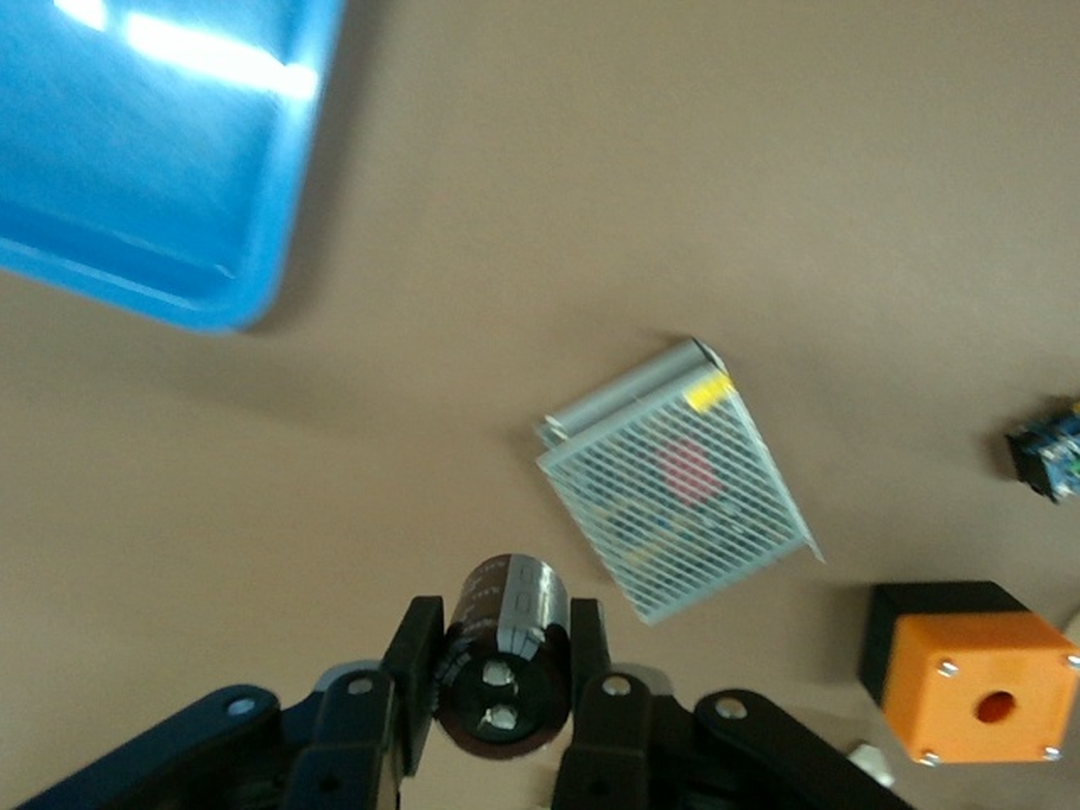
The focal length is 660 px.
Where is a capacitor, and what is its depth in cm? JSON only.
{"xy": [503, 667], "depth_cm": 13.6}
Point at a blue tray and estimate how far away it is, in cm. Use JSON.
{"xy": [159, 117], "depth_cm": 30.1}
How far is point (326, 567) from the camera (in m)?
0.37
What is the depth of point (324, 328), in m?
0.33
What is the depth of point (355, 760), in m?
0.09
